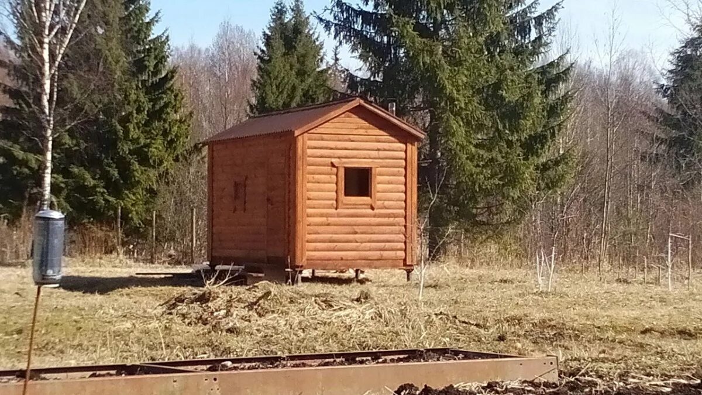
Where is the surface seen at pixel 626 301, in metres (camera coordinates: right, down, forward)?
(4.55, 1.72, 15.95)

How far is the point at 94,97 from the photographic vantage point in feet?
87.9

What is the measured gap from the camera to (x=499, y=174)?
2739 centimetres

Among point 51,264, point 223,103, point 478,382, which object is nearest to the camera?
point 51,264

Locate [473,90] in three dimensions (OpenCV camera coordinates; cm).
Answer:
(345, -301, 2714)

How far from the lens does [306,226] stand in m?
18.5

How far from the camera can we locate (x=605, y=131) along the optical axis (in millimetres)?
43562

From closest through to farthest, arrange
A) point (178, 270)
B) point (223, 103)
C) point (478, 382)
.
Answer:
point (478, 382)
point (178, 270)
point (223, 103)

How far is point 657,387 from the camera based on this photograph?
25.5 ft

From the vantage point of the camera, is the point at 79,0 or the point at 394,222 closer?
the point at 394,222

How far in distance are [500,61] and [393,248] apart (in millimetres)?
10058

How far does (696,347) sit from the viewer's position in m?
10.9

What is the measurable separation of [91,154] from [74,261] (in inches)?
166

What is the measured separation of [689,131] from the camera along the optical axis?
1316 inches

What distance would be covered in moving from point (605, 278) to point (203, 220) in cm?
1499

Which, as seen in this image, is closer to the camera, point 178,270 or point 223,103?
point 178,270

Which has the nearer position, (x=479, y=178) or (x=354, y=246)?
(x=354, y=246)

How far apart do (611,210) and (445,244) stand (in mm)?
10367

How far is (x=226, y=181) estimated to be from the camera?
2111 cm

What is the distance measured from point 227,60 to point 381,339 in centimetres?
4897

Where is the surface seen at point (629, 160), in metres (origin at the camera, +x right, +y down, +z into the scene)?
(11.93, -1.58, 41.28)

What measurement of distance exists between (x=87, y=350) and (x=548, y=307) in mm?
7438

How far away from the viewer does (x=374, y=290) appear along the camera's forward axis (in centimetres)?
1786
